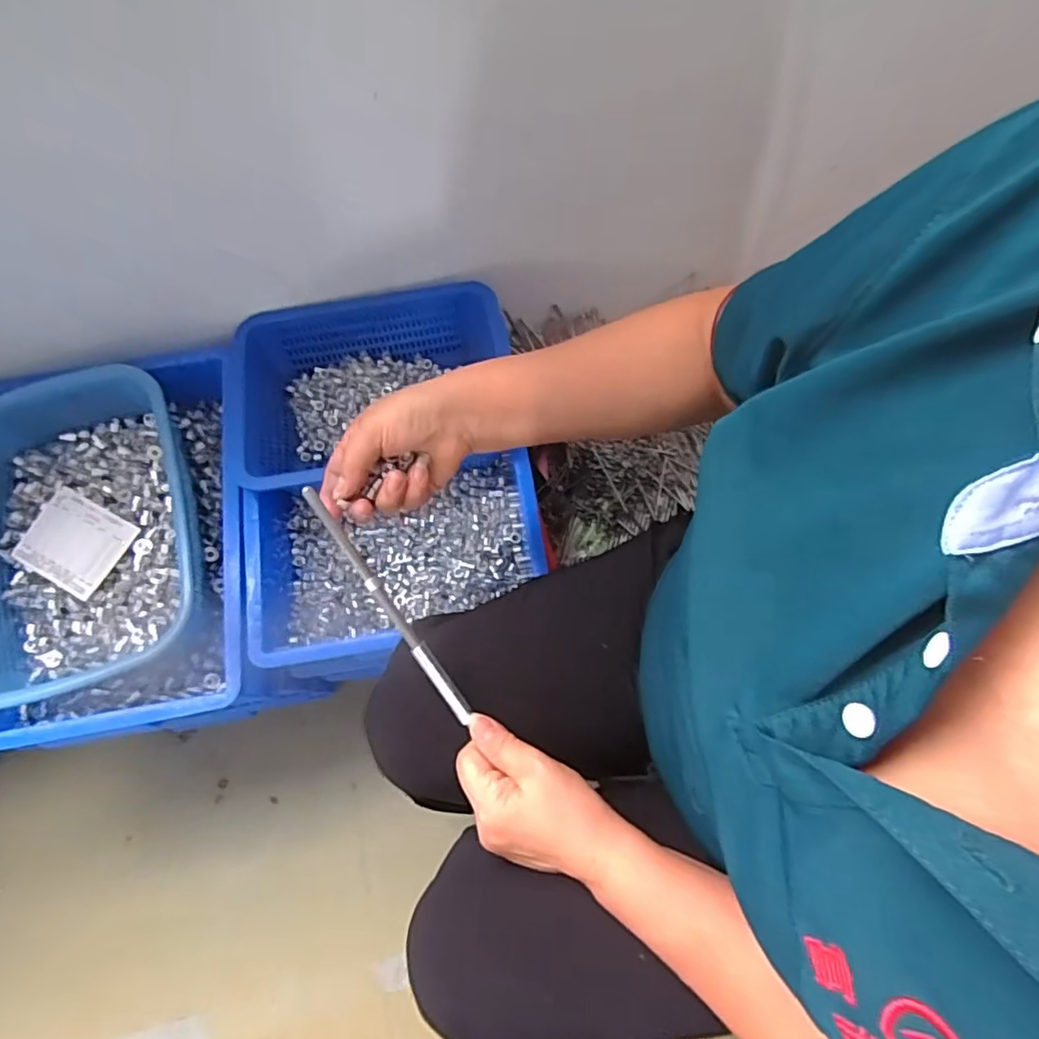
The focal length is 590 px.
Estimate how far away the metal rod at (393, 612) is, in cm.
41.3
